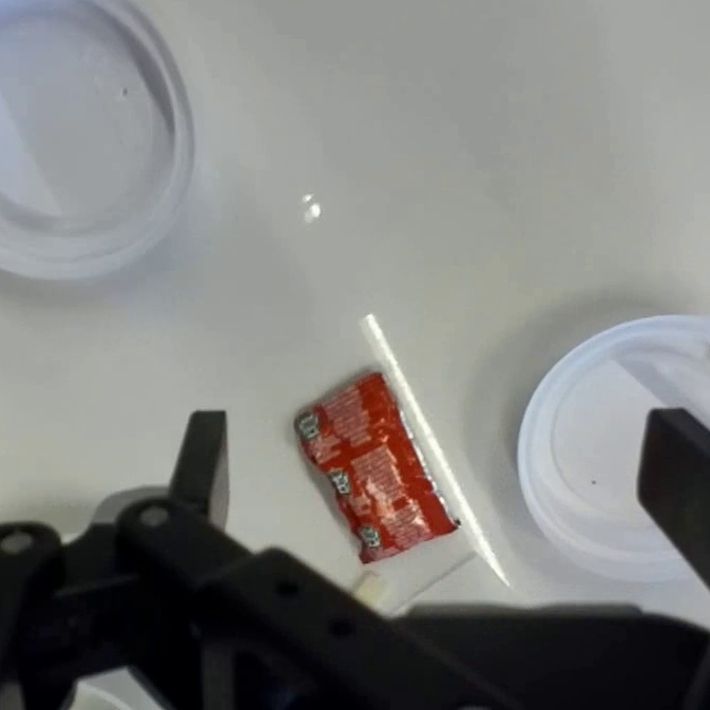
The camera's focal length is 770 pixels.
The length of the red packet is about 6 cm.
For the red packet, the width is 3 cm.
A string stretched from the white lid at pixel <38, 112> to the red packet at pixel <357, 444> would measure 15 cm.
